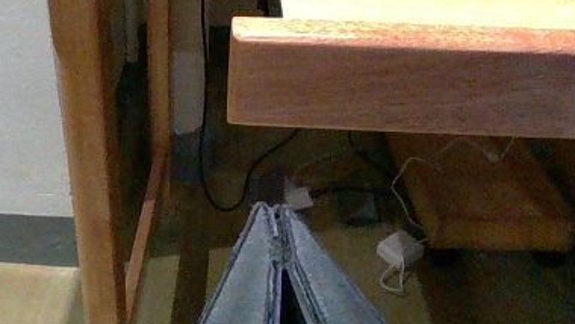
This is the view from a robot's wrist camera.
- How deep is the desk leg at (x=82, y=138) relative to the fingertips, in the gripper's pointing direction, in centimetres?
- ~35.0 cm.
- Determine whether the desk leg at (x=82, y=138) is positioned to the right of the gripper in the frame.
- Nope.
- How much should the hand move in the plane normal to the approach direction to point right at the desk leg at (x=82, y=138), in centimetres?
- Left 12.1 cm, then down 21.5 cm.
